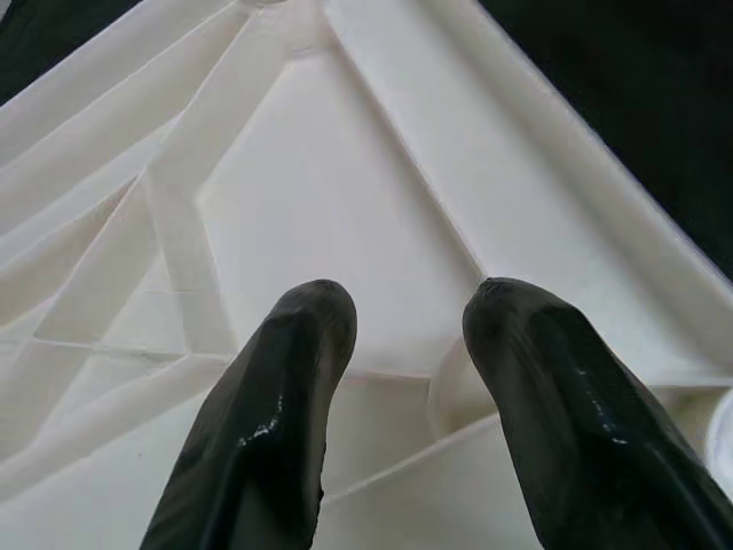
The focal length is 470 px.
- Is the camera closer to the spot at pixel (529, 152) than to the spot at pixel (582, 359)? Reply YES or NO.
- NO
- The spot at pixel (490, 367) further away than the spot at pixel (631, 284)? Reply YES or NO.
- NO
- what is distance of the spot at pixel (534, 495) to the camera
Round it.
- I'd say 0.07 metres.
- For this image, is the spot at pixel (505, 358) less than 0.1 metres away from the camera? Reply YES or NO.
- YES
